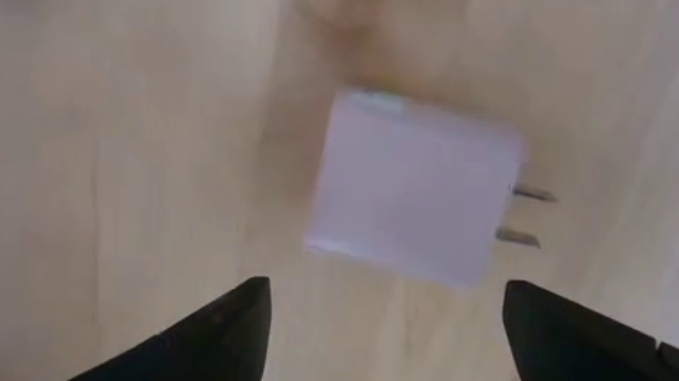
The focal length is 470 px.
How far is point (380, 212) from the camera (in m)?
0.094
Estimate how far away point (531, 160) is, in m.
0.119
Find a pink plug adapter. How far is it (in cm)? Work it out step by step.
Position in the image: (416, 206)
Edge pixels: (411, 274), (454, 113)
Size in pixels = sqrt((454 - 411)**2 + (274 - 113)**2) = 167 px
True size ~ 3.4 cm
Depth = focal length * true size / size in pixels = 470 * 3.4 / 167 = 9.6 cm
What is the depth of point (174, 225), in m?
0.133
